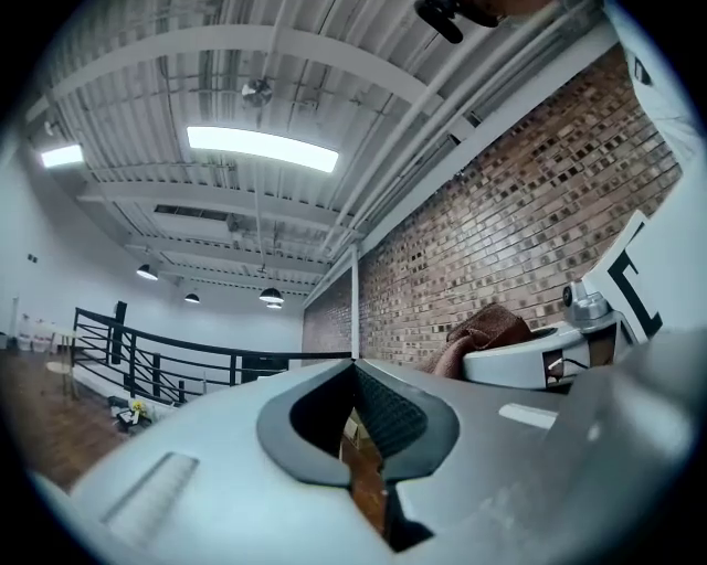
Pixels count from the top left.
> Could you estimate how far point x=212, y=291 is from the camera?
I'd say 5.12 metres.
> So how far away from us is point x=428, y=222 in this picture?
Point x=428, y=222 sits about 1.39 metres away.
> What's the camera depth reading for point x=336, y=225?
The depth is 2.13 metres.
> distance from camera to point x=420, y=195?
I'd say 1.50 metres.
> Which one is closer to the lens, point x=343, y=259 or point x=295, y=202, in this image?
Point x=295, y=202 sits closer.
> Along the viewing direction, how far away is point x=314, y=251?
Roughly 3.61 metres.
